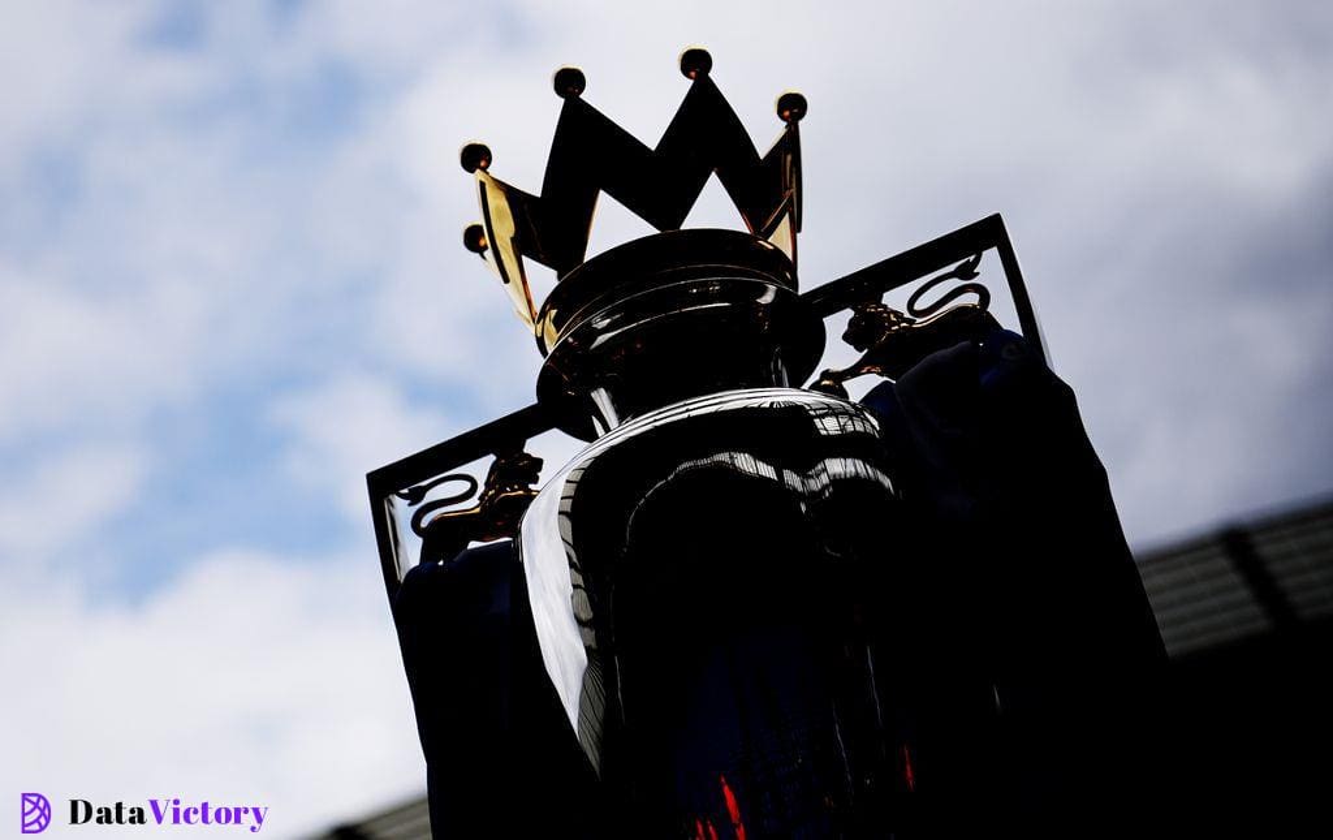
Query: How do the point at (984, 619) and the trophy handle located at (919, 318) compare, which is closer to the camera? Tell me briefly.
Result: That's the point at (984, 619).
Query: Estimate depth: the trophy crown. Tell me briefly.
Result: Approximately 1.47 m.
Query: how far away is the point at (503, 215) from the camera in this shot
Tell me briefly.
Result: It's about 1.49 m away.
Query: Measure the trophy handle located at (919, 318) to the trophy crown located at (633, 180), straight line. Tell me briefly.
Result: About 0.27 m.
